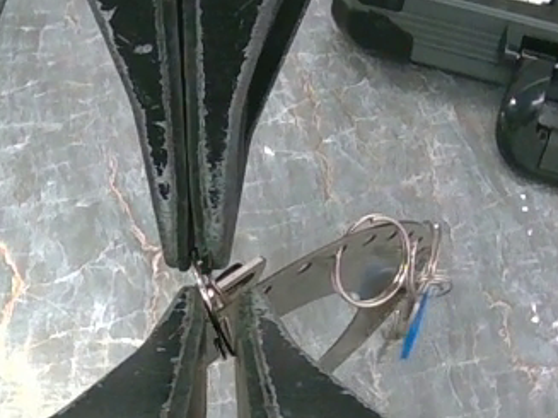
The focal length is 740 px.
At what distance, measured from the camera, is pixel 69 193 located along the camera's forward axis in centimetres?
35.9

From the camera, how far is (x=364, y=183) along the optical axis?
378mm

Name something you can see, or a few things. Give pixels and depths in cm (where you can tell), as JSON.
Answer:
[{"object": "blue key", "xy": [420, 306], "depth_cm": 34.1}, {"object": "small ring", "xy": [342, 263]}]

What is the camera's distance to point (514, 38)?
1.207 ft

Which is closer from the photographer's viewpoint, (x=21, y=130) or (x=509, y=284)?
(x=509, y=284)

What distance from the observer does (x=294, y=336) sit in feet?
1.08

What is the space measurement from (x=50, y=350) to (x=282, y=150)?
0.15 m

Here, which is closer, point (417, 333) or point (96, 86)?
point (417, 333)

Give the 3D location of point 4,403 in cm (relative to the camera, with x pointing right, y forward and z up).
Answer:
(-11.5, 29.9, -8.1)

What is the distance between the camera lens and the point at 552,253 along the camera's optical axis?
1.197 ft

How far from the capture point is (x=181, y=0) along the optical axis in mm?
113

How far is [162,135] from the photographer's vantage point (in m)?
0.13

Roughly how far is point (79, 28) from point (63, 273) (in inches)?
6.31

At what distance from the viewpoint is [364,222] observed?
0.36 m

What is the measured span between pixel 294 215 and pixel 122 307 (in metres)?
0.10

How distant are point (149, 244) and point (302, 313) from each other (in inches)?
3.11

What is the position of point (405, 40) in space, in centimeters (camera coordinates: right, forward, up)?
(6.6, 39.5, 8.9)

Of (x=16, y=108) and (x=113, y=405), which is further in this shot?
(x=16, y=108)
